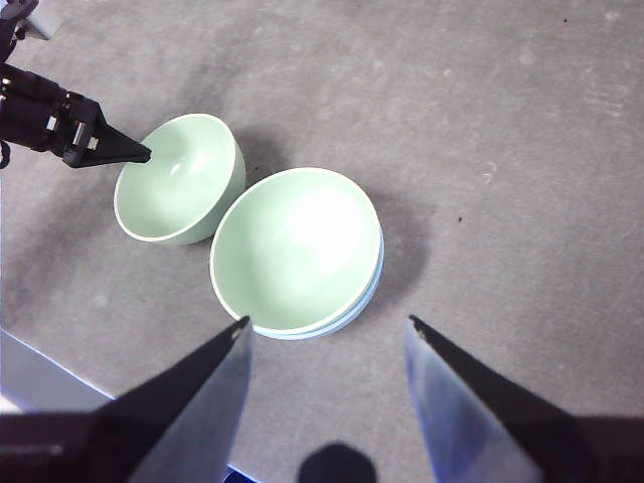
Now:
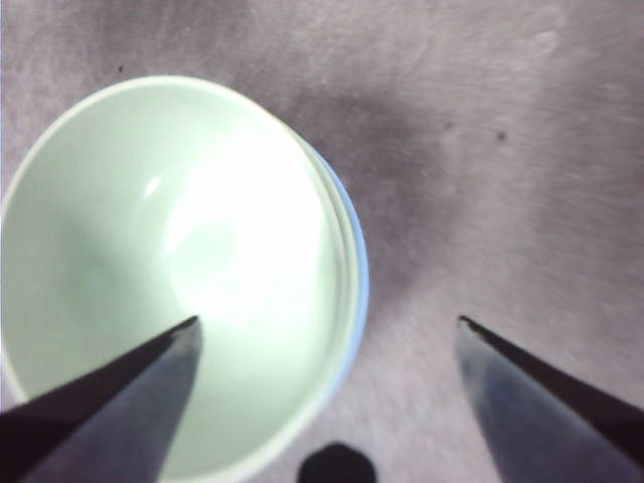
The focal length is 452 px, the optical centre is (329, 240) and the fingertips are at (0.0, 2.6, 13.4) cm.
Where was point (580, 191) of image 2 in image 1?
[497, 248]
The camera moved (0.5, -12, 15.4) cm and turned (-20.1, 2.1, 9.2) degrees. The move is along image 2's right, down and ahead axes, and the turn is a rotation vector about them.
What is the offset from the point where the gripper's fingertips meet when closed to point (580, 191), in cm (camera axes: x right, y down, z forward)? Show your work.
Match in image 1: (497, 248)
Lens distortion: small
Corrected for the turn = (497, 248) rotated by (20.1, -2.1, -9.2) degrees = (475, 57)
Shift in y = 57 - 191 = -134 px
Pixels from centre = 57 - 240 = -183 px
Depth = (focal length · move down - pixels from centre · move ahead) / shift = (452 · (-12) - (-183) · 15.4) / (-134) = (-5424 - (-2818.2)) / (-134) = -2605.8 / (-134) = 19.4 cm
Right of the camera ≈ 10.6 cm
Down from the camera ≈ -2.1 cm
From the fingertips = (right, down, depth) - fingertips = (10.6, -2.1, 19.4) - (0.0, 2.6, 13.4) = (10.6, -4.7, 6.0) cm
Between the fingers? no
